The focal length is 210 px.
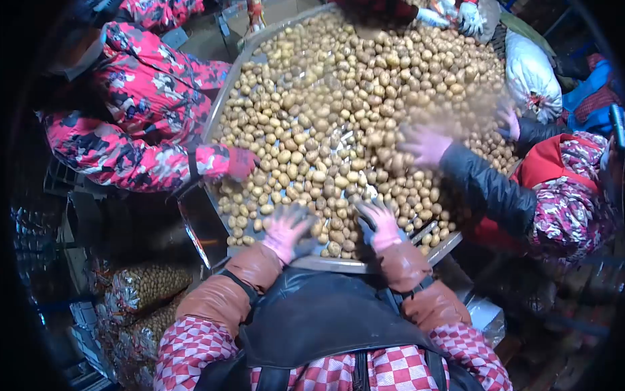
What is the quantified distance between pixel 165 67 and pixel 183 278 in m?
1.421

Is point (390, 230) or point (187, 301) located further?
point (390, 230)

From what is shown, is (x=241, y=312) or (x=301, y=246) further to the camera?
(x=301, y=246)

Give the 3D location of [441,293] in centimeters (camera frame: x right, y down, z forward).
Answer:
(26.0, 20.4, 32.7)

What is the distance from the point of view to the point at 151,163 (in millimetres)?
343

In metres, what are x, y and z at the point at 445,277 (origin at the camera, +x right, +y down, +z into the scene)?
(0.687, 0.434, 0.851)

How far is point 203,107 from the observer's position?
0.620 m

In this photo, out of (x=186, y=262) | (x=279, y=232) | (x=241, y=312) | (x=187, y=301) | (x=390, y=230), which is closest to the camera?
(x=187, y=301)

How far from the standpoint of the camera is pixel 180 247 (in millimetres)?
1421

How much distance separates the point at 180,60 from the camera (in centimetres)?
45.5

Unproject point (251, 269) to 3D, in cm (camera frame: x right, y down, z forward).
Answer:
(-13.8, 16.2, 42.5)

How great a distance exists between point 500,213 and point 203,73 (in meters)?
1.022

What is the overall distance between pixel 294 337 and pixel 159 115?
0.593 metres

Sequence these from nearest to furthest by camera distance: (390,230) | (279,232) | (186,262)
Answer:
(390,230), (279,232), (186,262)

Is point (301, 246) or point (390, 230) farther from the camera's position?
point (301, 246)

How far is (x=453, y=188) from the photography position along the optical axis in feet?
1.726

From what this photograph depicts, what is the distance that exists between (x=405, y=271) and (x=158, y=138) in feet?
2.471

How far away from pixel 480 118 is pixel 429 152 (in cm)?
26.0

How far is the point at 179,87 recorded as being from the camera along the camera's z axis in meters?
0.452

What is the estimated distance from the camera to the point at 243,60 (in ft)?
2.087

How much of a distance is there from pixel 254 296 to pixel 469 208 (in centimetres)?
62.3

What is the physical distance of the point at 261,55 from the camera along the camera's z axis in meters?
0.659

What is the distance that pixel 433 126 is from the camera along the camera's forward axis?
48.7 centimetres
